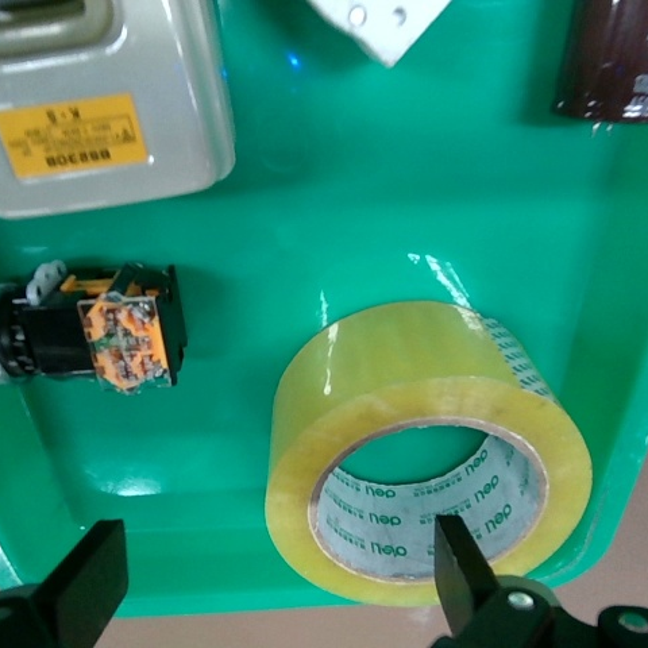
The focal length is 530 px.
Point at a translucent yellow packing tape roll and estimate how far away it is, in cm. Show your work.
Position in the image: (397, 367)
Edges: (266, 500), (556, 405)
Size in pixels = √((556 − 266)² + (500 − 405)²) = 305 px
Physical size ≈ 9.6 cm
Depth = focal length × physical size ÷ size in pixels = 530 × 9.6 ÷ 305 = 16.7 cm
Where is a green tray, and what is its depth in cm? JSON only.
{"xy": [412, 181], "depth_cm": 16.9}
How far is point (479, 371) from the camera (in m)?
0.156
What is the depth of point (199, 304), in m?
0.189
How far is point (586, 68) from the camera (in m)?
0.135
